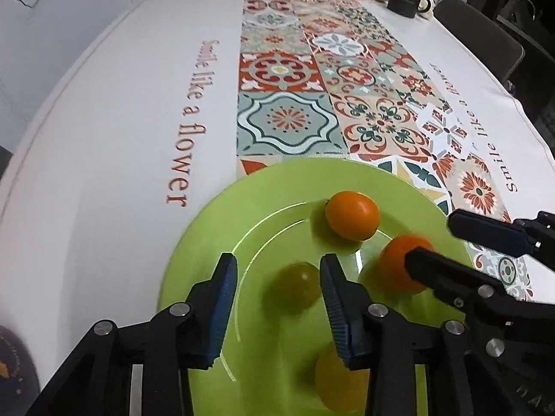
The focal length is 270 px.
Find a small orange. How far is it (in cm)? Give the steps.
Position in the image: (352, 214)
Edges: (345, 239), (357, 192)
Apparent size = √((357 - 345)² + (239 - 192)²) = 49 px
Physical size ≈ 3.1 cm
Distance = focal length × physical size / apparent size = 270 × 3.1 / 49 = 17.1 cm
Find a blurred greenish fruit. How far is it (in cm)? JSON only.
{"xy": [296, 283], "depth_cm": 13.9}
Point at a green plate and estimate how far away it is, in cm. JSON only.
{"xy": [212, 245], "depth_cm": 15.7}
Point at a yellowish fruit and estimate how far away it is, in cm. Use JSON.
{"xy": [334, 383], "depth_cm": 9.9}
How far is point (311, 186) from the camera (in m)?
0.19
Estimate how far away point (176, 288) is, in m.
0.14
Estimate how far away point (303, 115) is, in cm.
25.4
